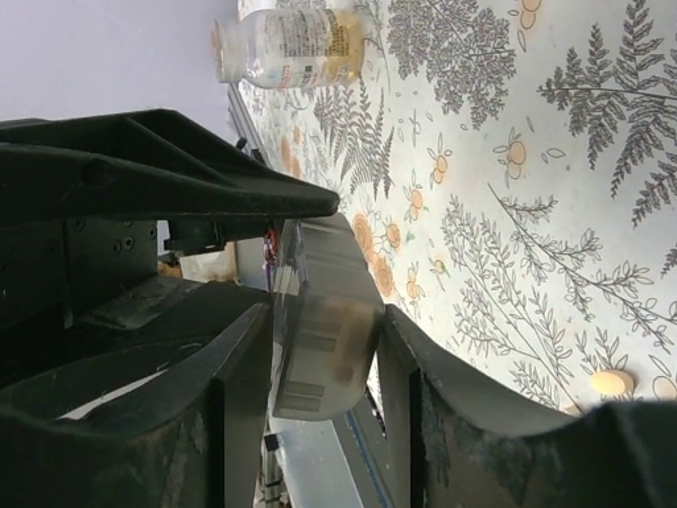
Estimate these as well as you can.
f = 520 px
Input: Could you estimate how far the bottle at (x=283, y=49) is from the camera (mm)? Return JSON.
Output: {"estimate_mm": 328}
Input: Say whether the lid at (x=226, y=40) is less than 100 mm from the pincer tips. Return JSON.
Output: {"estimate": false}
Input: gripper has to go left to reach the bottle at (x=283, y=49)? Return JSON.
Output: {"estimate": true}
